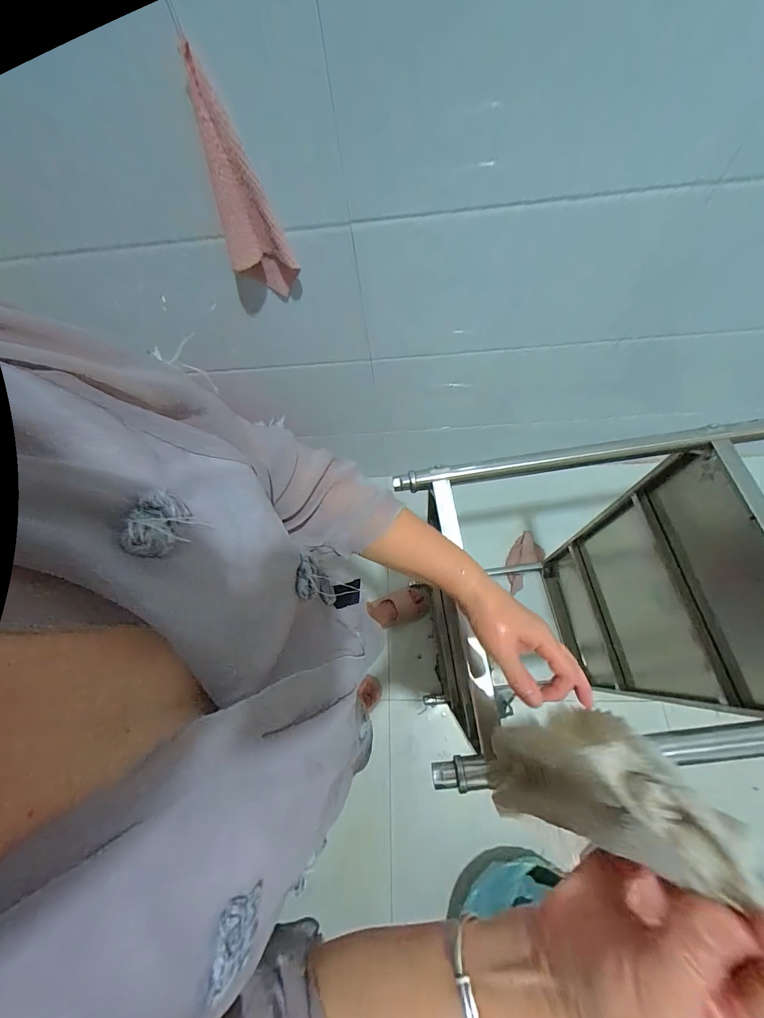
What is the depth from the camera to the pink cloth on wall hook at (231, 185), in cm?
54.2
